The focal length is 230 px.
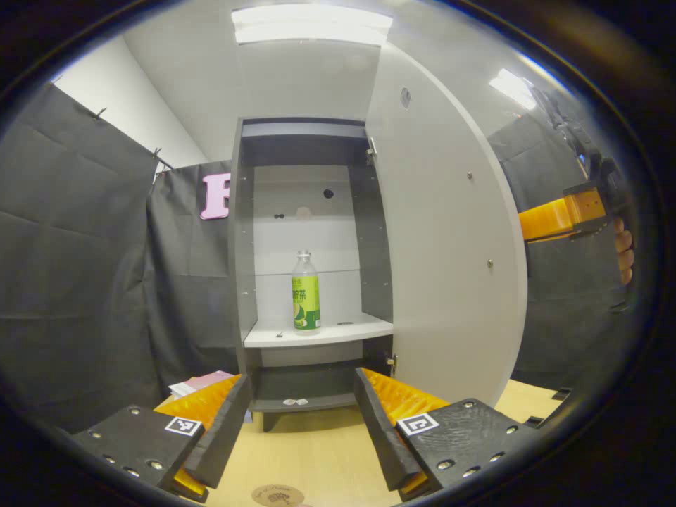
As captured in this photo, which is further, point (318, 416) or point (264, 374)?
point (264, 374)

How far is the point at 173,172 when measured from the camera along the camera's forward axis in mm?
1123

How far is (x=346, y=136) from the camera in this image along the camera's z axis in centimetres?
58.1

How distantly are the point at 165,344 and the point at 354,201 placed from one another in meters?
1.172

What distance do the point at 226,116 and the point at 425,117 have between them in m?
2.869

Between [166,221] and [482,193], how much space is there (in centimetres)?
137.9

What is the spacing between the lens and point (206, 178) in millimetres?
1175

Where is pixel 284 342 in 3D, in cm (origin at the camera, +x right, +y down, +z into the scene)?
(-10.7, 21.7, 43.5)

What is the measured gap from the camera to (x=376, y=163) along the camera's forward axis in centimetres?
55.8

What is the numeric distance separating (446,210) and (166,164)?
71.61 inches

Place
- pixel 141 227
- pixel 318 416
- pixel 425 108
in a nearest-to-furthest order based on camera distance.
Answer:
pixel 425 108
pixel 318 416
pixel 141 227

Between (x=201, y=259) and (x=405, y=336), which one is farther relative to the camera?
(x=201, y=259)

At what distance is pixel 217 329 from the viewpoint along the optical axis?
0.897 meters

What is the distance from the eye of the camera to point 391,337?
0.520 meters

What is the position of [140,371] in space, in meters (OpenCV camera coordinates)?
(-0.870, 0.636, 0.587)

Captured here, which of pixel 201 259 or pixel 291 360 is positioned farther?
pixel 201 259

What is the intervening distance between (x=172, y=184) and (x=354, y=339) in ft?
4.747

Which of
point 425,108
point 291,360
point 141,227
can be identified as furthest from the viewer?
point 141,227

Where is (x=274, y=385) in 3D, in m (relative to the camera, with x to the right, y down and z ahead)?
(-0.162, 0.434, 0.526)

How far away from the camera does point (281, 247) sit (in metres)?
0.755

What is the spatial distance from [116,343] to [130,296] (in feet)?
0.947

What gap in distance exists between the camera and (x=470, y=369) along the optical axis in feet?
0.813

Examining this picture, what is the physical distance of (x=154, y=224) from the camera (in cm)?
93.5
